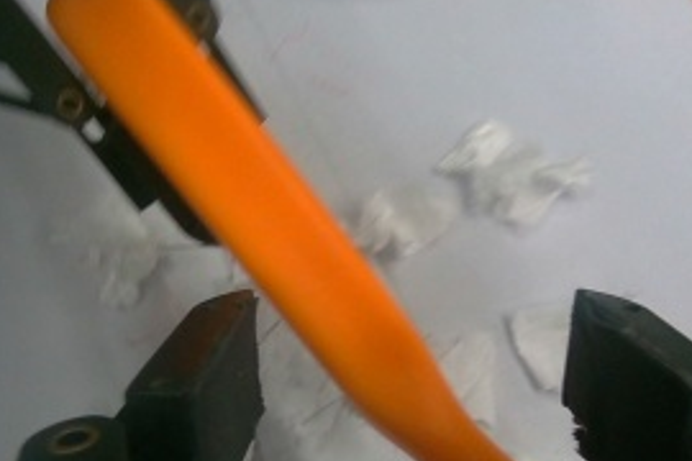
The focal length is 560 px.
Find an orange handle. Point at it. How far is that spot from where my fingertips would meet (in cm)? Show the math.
Where the fingertips would meet: pixel (406, 342), depth ~ 11.2 cm
Orange handle: pixel (178, 101), depth ~ 8.4 cm
Forward = object depth - fingertip depth = 8.4 - 11.2 = -2.8 cm
Right of the fingertips ~ -3.7 cm
Down from the fingertips ~ -3.8 cm
Straight-line distance = sqrt(forward**2 + right**2 + down**2) = sqrt((-2.8)**2 + (-3.7)**2 + (-3.8)**2) = 6.0 cm
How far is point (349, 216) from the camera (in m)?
0.25
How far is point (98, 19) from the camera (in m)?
0.08
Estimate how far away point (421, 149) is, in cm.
27.6
